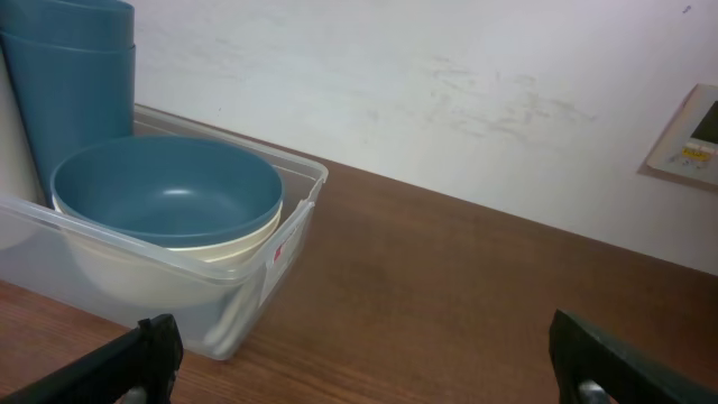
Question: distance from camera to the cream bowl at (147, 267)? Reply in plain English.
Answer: Estimated at 22.3 cm.

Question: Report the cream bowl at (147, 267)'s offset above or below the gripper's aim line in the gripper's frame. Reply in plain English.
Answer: The gripper should go 5.9 cm down.

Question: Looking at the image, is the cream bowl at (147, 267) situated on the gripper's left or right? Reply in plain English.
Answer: Left, no doubt.

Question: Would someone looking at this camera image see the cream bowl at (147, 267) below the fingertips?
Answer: No.

